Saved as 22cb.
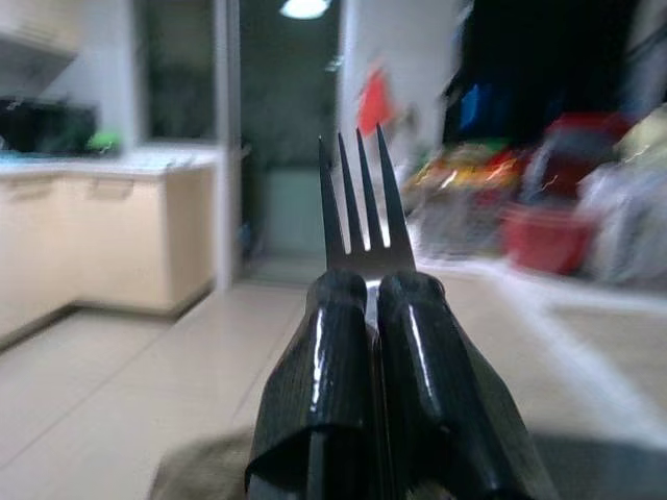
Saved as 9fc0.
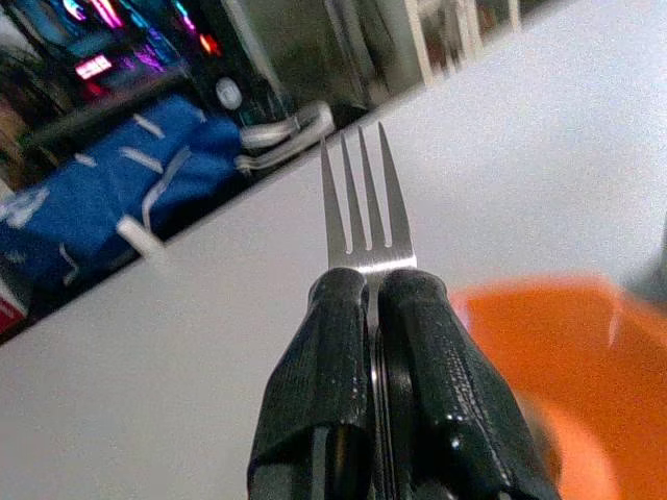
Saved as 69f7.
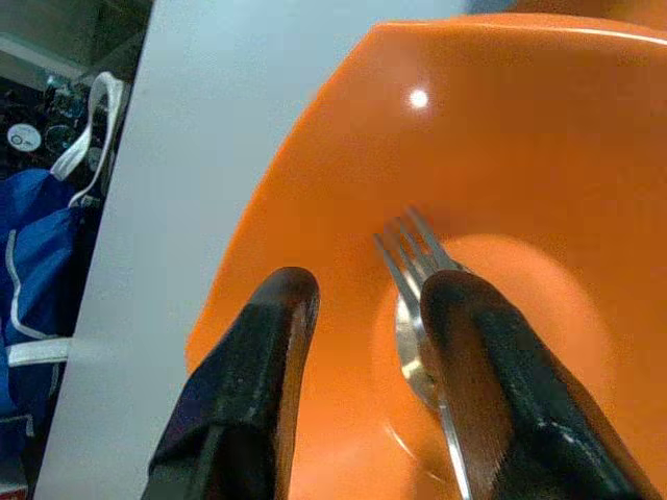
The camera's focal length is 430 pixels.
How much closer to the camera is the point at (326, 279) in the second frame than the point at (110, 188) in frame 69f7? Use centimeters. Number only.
35.1
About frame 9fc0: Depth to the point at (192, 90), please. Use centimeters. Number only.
86.0
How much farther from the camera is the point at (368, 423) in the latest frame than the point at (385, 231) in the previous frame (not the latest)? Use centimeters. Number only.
2.1
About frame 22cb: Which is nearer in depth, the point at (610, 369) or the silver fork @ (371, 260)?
silver fork @ (371, 260)
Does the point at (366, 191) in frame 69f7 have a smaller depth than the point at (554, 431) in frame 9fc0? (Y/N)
Y
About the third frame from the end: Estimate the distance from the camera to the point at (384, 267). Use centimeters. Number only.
11.7
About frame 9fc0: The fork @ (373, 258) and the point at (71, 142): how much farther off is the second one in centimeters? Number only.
75.3
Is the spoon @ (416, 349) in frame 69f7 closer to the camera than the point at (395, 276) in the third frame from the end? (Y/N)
N
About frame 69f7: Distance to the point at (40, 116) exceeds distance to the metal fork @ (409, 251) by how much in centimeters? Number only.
49.1
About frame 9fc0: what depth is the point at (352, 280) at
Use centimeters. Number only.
9.0
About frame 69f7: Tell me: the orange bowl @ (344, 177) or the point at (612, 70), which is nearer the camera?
point at (612, 70)
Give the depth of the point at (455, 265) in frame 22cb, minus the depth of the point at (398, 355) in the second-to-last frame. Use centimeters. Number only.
49.6
